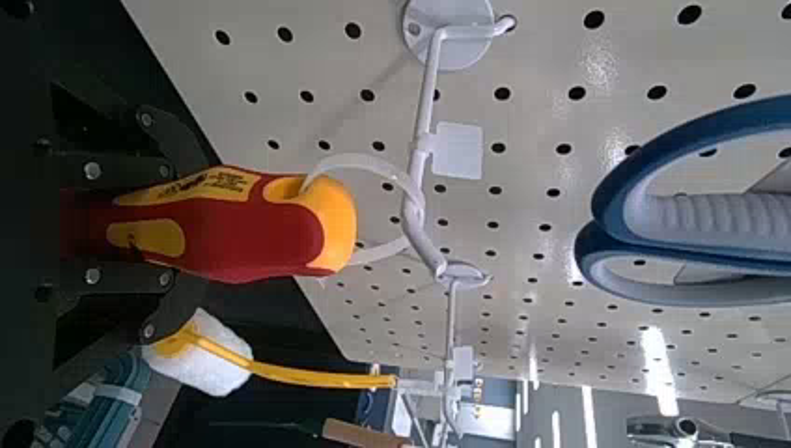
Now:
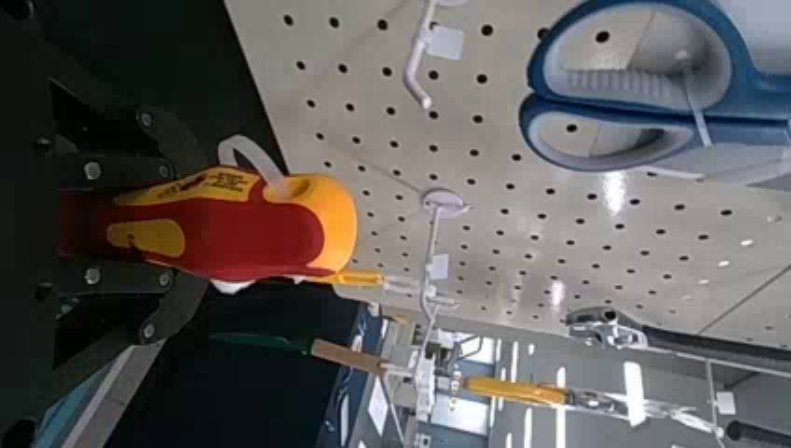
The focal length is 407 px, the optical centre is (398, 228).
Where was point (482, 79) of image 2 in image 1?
[498, 148]
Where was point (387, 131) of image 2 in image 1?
[385, 207]
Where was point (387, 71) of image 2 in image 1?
[379, 146]
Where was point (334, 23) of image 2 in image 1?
[307, 97]
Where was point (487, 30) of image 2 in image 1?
[503, 94]
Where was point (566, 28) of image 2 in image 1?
[666, 163]
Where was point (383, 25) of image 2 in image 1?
[369, 96]
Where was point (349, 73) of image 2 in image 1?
[332, 151]
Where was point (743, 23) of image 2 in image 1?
out of view
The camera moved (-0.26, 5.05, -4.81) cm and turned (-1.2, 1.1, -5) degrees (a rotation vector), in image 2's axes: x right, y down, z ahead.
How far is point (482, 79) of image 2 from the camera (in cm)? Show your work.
Same point in image 1: (498, 148)
Lens distortion: small
Corrected for the turn = (498, 148) rotated by (1.2, -1.1, 5) degrees = (497, 148)
Parallax in y = 148 - 79 = 69 px
Pixels from centre = 148 - 228 = -80 px
Depth = (focal length * move down - pixels from centre * move ahead) / parallax = (407 * 5.05 - (-80) * (-4.81)) / 69 = (2055.35 - 384.8) / 69 = 1670.55 / 69 = 24.2 cm
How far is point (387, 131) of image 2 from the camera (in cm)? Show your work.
Same point in image 1: (385, 207)
Lens distortion: small
Corrected for the turn = (385, 207) rotated by (1.2, -1.1, 5) degrees = (379, 197)
Parallax in y = 197 - 131 = 66 px
Pixels from centre = 197 - 228 = -31 px
Depth = (focal length * move down - pixels from centre * move ahead) / parallax = (407 * 5.05 - (-31) * (-4.81)) / 66 = (2055.35 - 149.11) / 66 = 1906.24 / 66 = 28.9 cm
